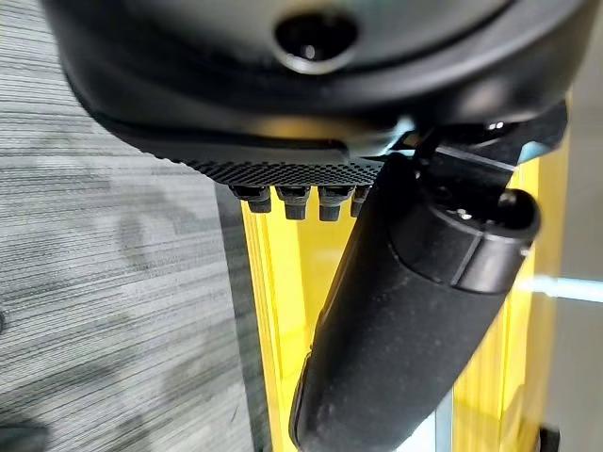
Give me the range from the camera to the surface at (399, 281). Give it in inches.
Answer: 2.7 in
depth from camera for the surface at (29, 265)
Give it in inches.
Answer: 17.6 in
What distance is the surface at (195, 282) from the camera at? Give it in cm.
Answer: 63.1 cm
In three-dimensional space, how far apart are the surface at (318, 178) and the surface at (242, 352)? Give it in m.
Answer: 0.738 m
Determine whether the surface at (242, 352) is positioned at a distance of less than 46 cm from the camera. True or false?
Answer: False
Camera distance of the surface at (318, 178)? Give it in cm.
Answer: 9.9 cm
